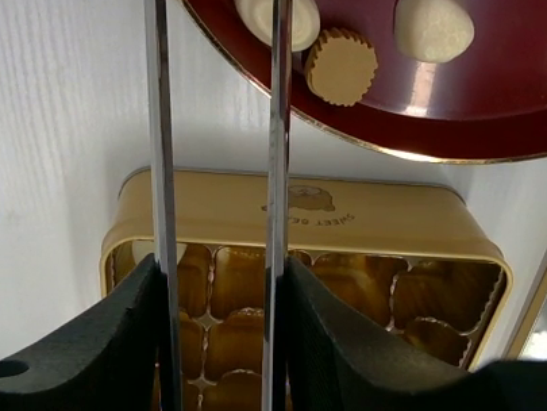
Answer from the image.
The camera sees the spot at [334, 19] at a depth of 225 millimeters.
From the lens, the spot at [516, 95] is about 250 millimeters away.
Taking depth into account, the spot at [58, 177] and the spot at [516, 95] are 221 millimeters apart.
The spot at [79, 158] has a depth from the camera of 253 millimeters.
